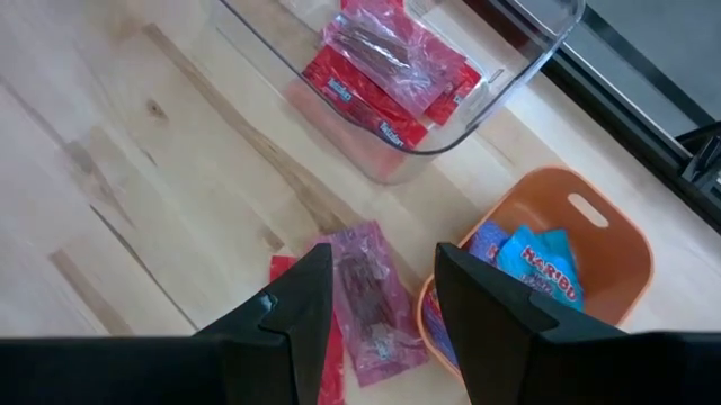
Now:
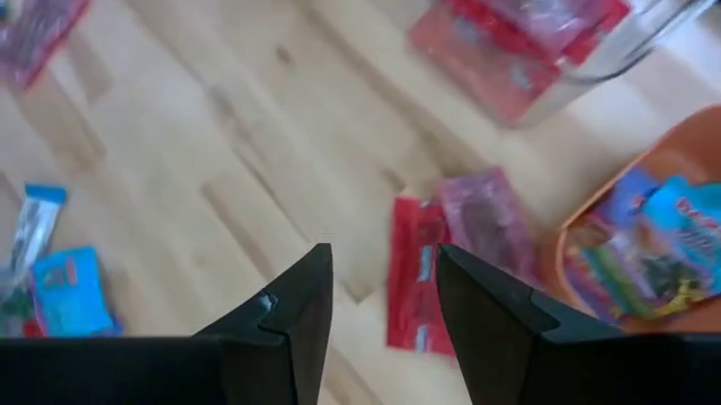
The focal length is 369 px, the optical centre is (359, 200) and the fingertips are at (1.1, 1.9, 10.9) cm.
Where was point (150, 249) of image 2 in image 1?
out of view
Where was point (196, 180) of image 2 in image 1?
[44, 246]
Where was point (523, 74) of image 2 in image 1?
[392, 133]
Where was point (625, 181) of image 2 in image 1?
[482, 232]
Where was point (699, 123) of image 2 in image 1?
[538, 178]
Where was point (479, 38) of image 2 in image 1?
[350, 100]
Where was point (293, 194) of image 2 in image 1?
[161, 256]
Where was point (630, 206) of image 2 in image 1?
[486, 256]
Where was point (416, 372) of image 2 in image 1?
out of view
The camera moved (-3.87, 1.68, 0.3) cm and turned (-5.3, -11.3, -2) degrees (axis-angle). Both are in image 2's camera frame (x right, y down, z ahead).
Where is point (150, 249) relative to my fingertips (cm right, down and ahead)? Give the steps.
Match in image 1: out of view, so can't triangulate
Depth by eye: about 30.0 cm
Right of the camera = (x - centre x) * depth / focal length = (150 - 359) * 30.0 / 369 = -17.0 cm
Down from the camera = (y - centre y) * depth / focal length = (249 - 200) * 30.0 / 369 = 4.0 cm
From the fingertips = (right, down, depth) - fingertips = (-17.0, 4.0, 30.0) - (1.1, 1.9, 10.9) = (-18.1, 2.1, 19.1) cm
Between the fingers? no
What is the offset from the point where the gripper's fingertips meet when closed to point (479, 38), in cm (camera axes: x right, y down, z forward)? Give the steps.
Match in image 1: (350, 100)
Lens distortion: small
With the camera's turn undone = (350, 100) rotated by (5.3, 11.3, 2) degrees = (429, 61)
Shift in x = 429 - 479 = -50 px
Pixels from centre = 429 - 359 = 70 px
Depth = (focal length * move right - pixels from centre * move ahead) / shift = (369 * (-3.87) - 70 * 0.3) / (-50) = (-1428.03 - 21) / (-50) = -1449.03 / (-50) = 29.0 cm
Right of the camera: about 9.5 cm
Down from the camera: about -12.9 cm
From the fingertips = (right, down, depth) - fingertips = (9.5, -12.9, 29.0) - (1.1, 1.9, 10.9) = (8.4, -14.8, 18.1) cm
Between the fingers? no
